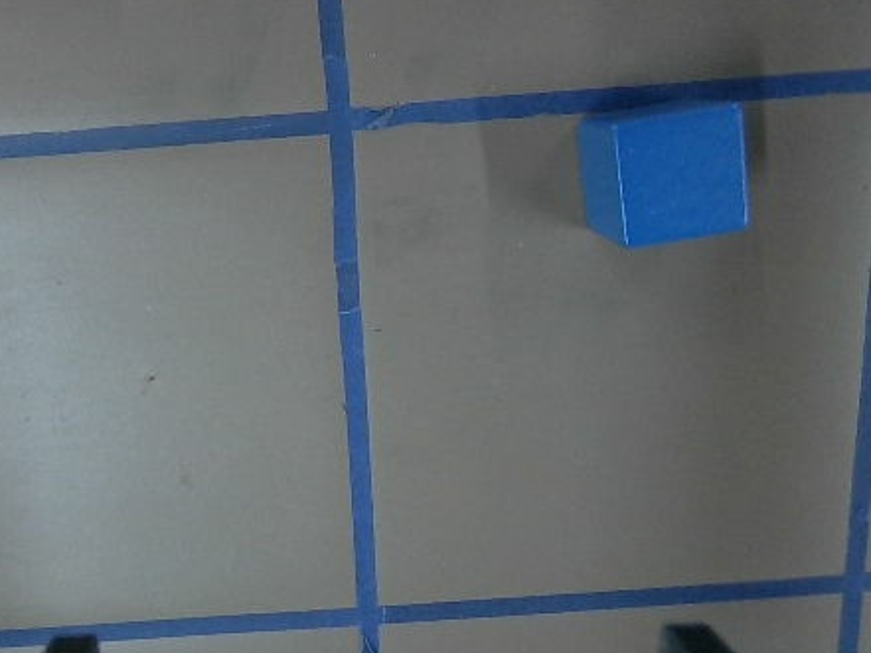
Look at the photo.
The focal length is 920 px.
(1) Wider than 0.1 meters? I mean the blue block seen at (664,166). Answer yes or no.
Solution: no
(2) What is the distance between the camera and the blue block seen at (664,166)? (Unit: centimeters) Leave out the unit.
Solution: 34.6
